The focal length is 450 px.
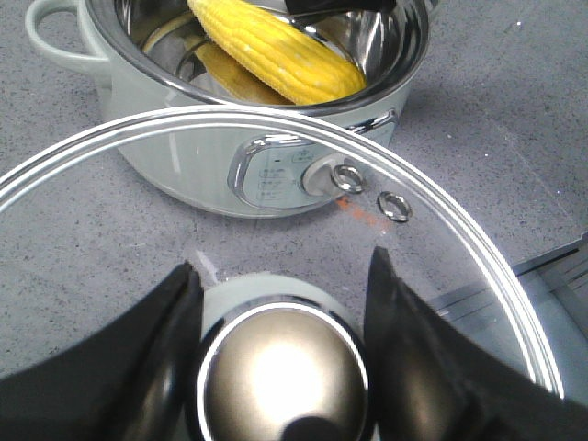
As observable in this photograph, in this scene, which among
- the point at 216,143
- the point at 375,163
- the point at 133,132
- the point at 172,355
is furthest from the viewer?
the point at 216,143

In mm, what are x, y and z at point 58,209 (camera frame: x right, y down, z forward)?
(-181, 7, 347)

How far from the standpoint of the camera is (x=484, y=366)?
0.256 feet

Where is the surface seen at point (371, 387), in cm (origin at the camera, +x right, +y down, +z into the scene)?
(1.7, 4.2, 10.3)

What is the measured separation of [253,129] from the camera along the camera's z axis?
7.75 inches

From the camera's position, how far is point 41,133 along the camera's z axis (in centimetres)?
38.2

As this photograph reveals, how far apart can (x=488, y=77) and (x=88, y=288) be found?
0.473m

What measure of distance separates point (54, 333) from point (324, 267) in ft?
0.640

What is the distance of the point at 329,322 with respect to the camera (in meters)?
0.101

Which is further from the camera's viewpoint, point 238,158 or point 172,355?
point 238,158

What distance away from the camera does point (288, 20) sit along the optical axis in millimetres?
426

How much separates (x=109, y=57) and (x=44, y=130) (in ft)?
0.502

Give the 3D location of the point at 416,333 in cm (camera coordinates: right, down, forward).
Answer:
(2.4, 2.7, 9.0)

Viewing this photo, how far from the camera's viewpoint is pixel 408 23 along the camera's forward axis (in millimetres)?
334

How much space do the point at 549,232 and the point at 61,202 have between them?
0.422 meters

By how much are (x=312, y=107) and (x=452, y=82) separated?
314 mm

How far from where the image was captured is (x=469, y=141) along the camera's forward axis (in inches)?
18.36

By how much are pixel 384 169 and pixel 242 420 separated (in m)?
0.132

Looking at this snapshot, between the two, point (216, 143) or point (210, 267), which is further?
point (210, 267)

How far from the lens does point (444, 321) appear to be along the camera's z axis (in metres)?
0.093

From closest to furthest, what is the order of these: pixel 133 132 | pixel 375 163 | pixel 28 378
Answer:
pixel 28 378 < pixel 133 132 < pixel 375 163

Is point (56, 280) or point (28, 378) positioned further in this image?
point (56, 280)

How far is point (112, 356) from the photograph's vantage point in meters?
0.074
